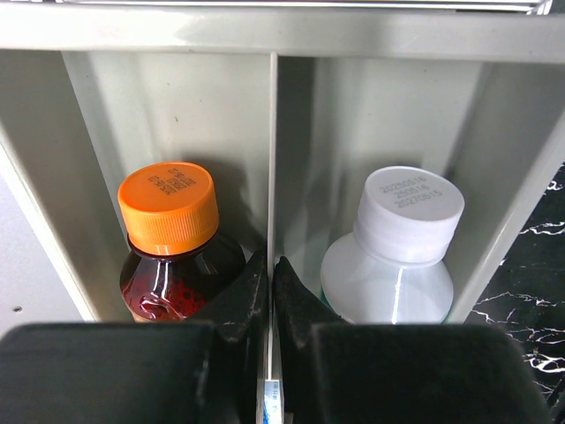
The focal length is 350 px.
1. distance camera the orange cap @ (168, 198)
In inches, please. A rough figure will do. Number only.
5
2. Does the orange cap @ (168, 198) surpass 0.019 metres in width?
Yes
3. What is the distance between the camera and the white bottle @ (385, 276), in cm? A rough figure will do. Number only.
12
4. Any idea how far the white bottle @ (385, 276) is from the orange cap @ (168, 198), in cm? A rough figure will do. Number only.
8
